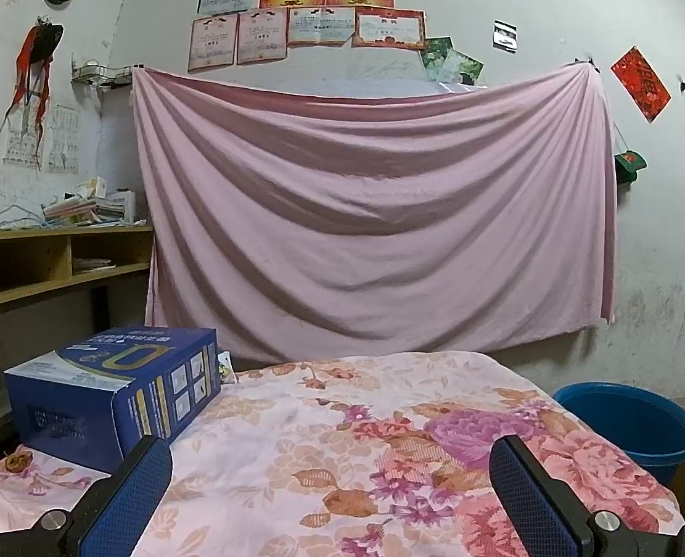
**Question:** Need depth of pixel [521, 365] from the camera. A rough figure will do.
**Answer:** 1.37 m.

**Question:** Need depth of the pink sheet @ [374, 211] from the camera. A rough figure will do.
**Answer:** 1.27 m.

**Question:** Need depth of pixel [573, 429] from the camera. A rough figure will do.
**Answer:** 0.31 m.

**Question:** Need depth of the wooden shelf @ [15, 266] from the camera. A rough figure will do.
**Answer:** 0.77 m.

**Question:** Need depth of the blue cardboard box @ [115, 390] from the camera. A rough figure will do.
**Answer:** 0.21 m.

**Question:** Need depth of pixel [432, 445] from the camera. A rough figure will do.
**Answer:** 0.28 m.

